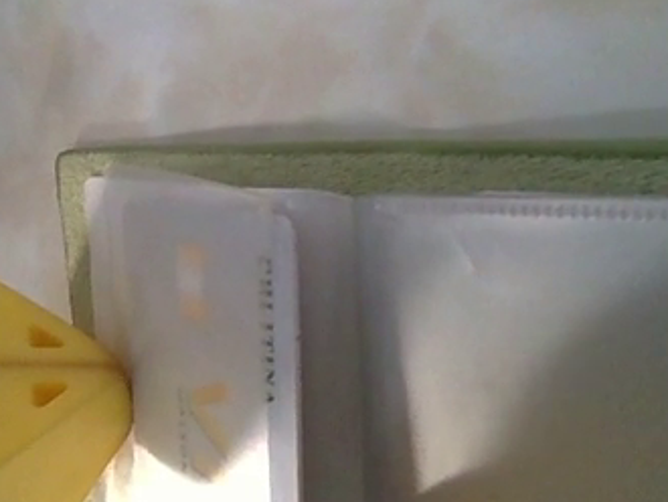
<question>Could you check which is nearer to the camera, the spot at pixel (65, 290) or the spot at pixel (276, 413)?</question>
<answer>The spot at pixel (276, 413)</answer>
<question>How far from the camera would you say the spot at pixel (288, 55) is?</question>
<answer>10.6 cm</answer>
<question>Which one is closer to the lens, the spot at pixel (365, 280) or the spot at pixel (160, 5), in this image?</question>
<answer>The spot at pixel (365, 280)</answer>
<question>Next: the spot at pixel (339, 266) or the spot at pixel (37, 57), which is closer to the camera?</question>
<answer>The spot at pixel (339, 266)</answer>
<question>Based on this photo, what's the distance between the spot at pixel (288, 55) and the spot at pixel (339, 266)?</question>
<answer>2.9 cm</answer>
